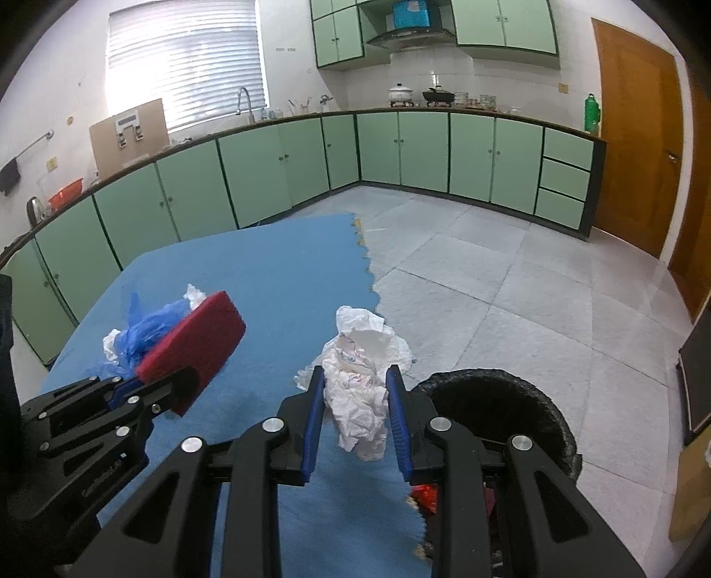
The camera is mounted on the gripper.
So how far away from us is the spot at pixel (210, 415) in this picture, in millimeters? 197 millimeters.
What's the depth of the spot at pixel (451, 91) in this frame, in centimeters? 186.6 centimeters.
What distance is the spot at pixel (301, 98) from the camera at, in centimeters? 215.5 centimeters.
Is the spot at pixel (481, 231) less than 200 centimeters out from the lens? Yes.
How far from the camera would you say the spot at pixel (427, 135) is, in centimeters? 184.5 centimeters.
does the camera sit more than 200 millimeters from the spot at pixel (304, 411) No.
